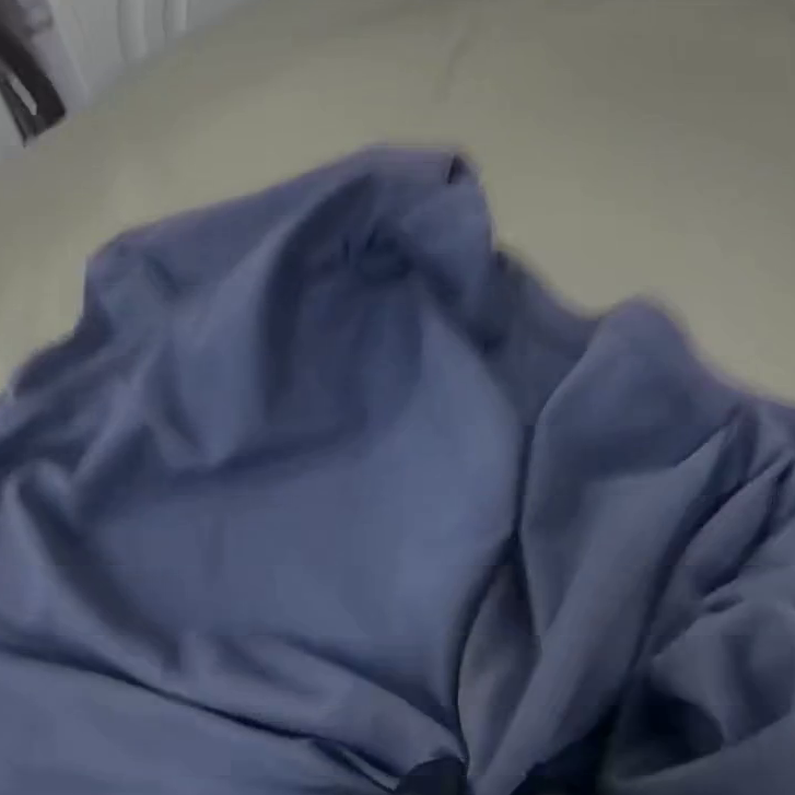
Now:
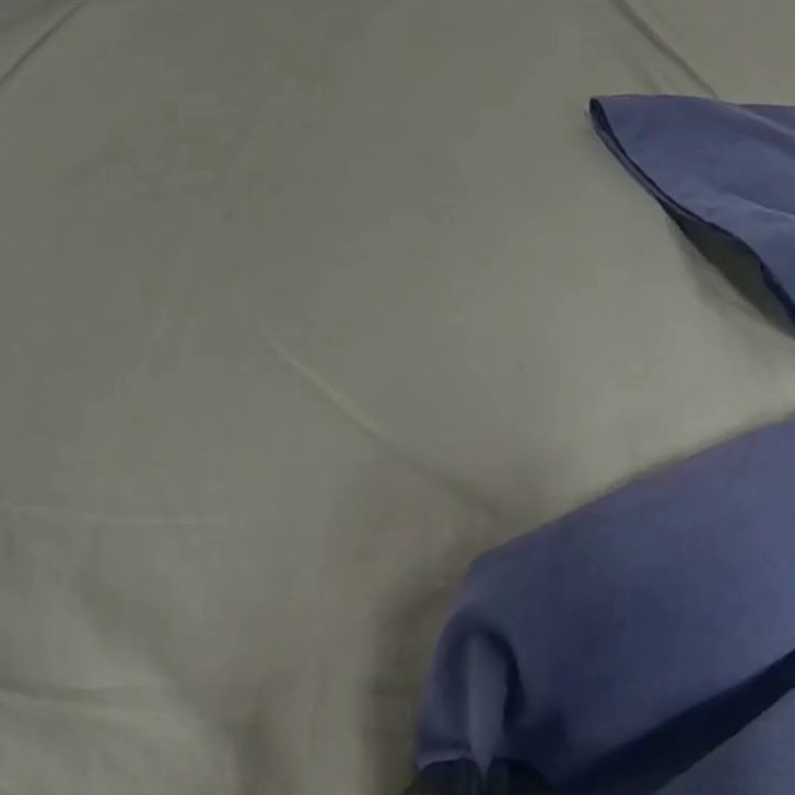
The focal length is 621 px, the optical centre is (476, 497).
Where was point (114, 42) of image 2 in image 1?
[575, 80]
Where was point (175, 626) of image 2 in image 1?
out of view
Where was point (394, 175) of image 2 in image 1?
out of view
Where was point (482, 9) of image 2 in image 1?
out of view
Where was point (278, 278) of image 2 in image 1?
out of view
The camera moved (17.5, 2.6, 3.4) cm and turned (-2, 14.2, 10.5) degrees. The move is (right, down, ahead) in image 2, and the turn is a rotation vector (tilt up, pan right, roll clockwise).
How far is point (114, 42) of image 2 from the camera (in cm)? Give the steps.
Same point in image 1: (575, 80)
Lens distortion: too large to triangulate
Estimated depth ~ 30.2 cm
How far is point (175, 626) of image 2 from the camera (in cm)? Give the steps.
Same point in image 1: out of view, so can't triangulate
Estimated depth ~ 12.6 cm
